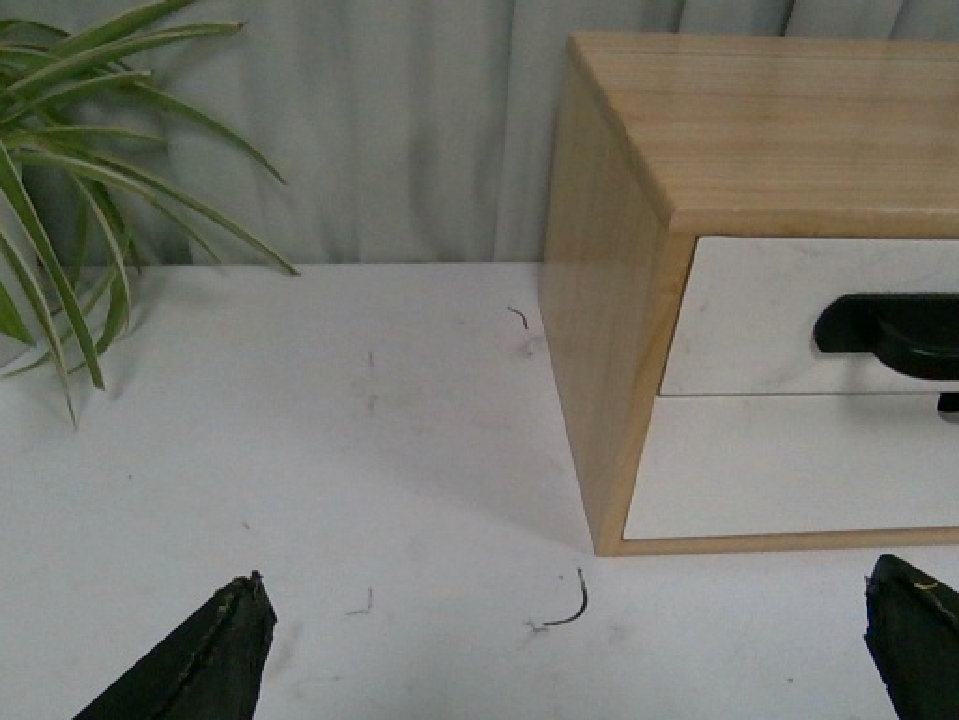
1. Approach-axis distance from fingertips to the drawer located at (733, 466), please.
I'd say 22.3 centimetres.
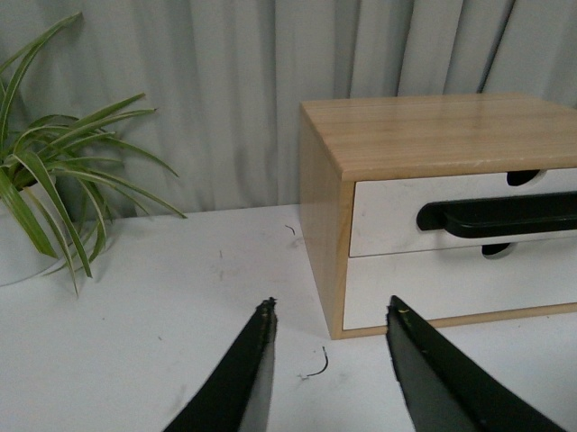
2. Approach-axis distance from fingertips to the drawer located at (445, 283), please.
I'd say 21.5 centimetres.
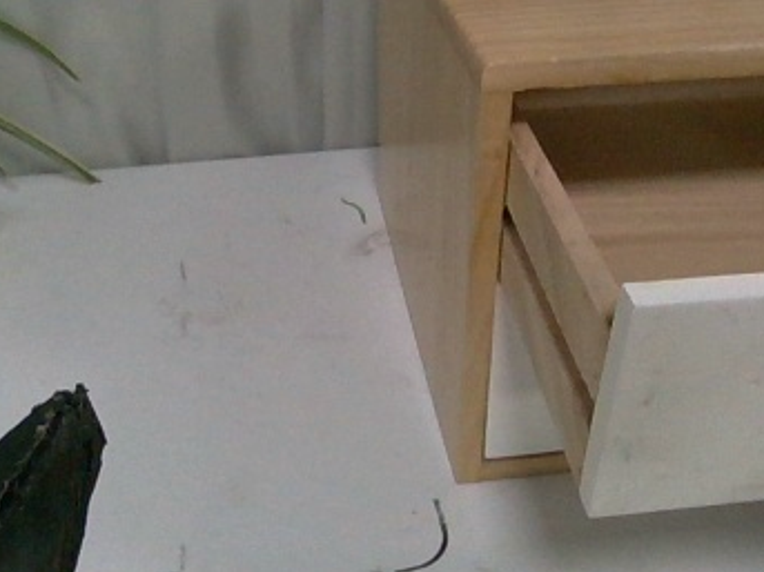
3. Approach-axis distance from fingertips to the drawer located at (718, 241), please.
I'd say 22.0 centimetres.
